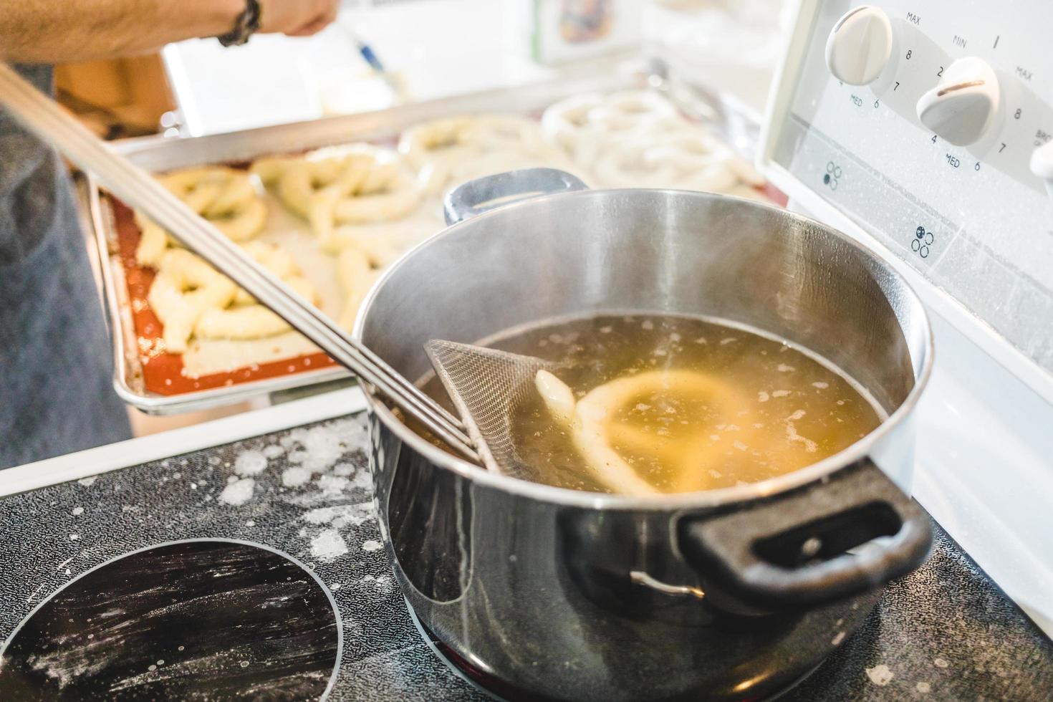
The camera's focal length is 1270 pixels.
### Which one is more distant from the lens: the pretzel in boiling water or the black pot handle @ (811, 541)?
the pretzel in boiling water

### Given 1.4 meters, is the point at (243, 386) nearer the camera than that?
yes

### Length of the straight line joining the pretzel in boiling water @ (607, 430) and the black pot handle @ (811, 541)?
around 0.149 meters

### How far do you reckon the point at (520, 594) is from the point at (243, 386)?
around 0.392 meters

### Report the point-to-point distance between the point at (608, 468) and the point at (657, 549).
around 0.121 meters

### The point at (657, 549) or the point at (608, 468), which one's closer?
the point at (657, 549)

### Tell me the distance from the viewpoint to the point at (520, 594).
around 0.482 meters

